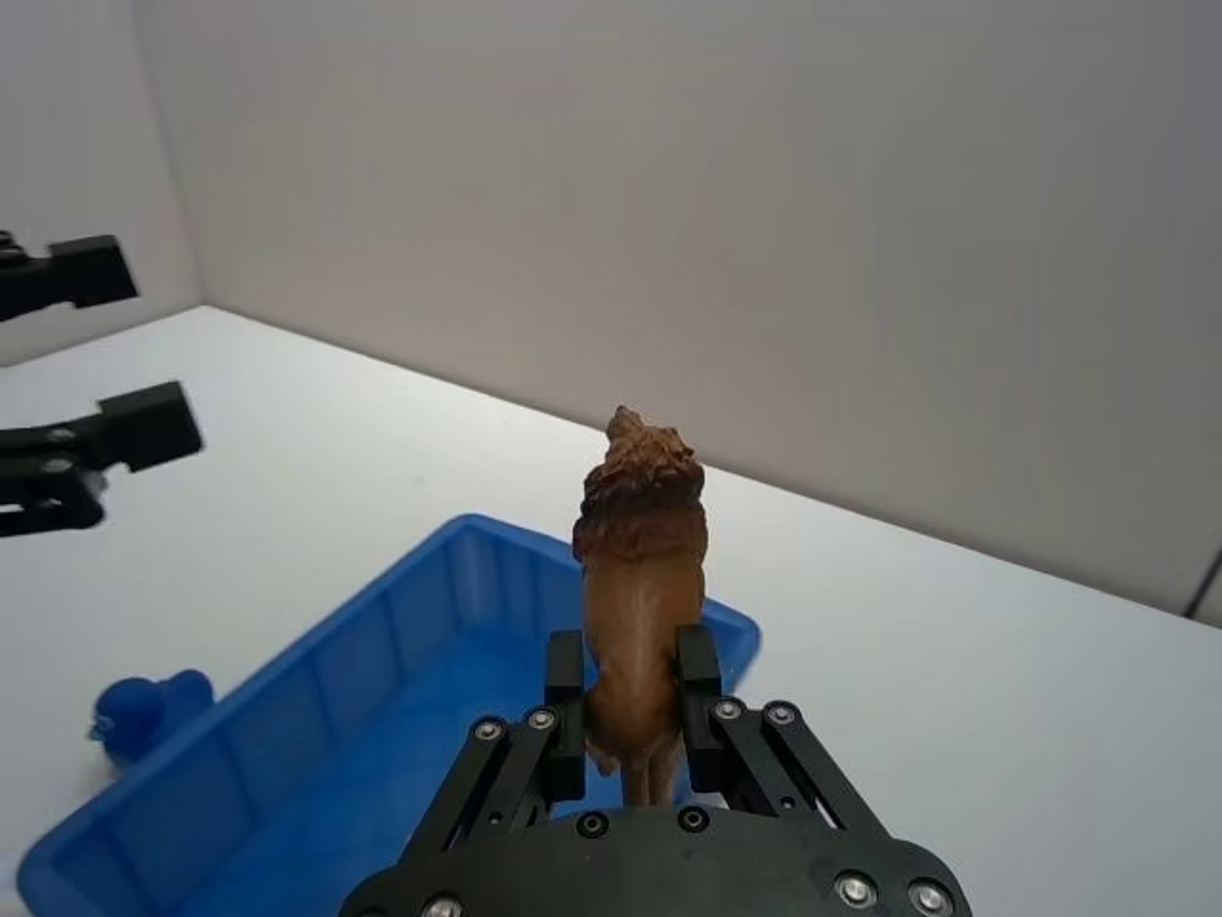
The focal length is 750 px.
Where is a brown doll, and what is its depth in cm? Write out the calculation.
Position in the image: (640, 554)
Edges: (585, 605), (701, 605)
Size in the image = 701 - 585 = 116 px
Physical size: about 2.7 cm
Depth = focal length * physical size / size in the image = 750 * 2.7 / 116 = 17.5 cm
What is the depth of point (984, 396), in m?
0.469
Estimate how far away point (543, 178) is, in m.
0.564
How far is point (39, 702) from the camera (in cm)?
38.9
